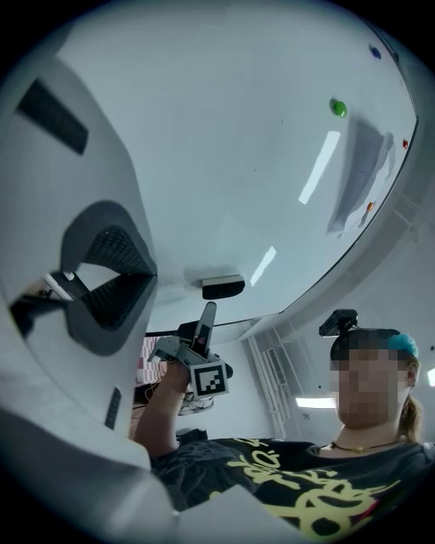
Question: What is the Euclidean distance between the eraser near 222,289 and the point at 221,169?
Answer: Approx. 23.7 cm

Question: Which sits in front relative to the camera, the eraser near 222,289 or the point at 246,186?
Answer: The point at 246,186

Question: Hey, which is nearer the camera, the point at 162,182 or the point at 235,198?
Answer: The point at 162,182

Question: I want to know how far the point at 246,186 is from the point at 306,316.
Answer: Approx. 366.1 cm

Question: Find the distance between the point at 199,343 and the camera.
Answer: Approx. 23.7 cm

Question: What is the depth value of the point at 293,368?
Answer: Approx. 287.5 cm

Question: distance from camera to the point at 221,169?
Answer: Approx. 14.0 cm

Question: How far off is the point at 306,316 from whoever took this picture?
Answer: Approx. 281.2 cm

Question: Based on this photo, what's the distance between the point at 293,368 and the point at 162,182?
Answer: Approx. 453.8 cm

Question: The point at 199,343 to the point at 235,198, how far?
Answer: Approx. 26.7 cm

